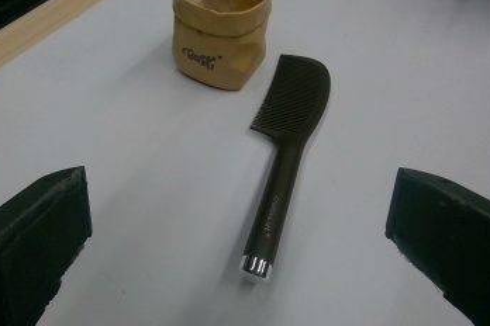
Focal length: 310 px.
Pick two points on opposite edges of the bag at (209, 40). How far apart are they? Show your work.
Physical span: about 7.9 cm
Opposite edges: (172, 40), (265, 40)
Span in the image = 265 - 172 = 93 px
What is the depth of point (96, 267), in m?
0.20
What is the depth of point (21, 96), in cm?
28.7
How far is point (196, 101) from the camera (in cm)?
27.5
